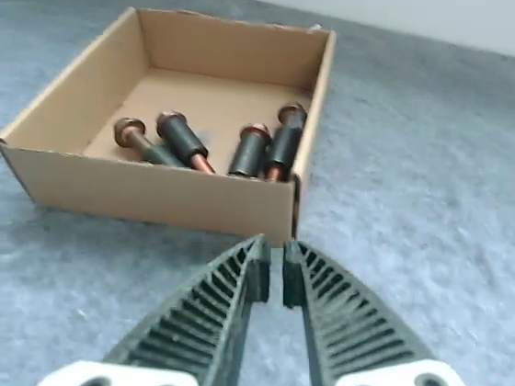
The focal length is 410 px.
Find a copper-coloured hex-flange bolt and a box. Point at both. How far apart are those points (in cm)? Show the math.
Copper-coloured hex-flange bolt: pixel (187, 146), depth ≈ 25.2 cm
Box: pixel (225, 73), depth ≈ 32.7 cm
Gap in the image plane ≈ 6.3 cm
Depth gap = 32.7 - 25.2 = 7.5 cm
Distance = √(gap in the image plane² + depth gap²) = √(6.3² + 7.5²) = 9.8 cm
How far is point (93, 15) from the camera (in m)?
0.406
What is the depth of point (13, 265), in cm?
20.9
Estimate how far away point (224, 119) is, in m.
0.297
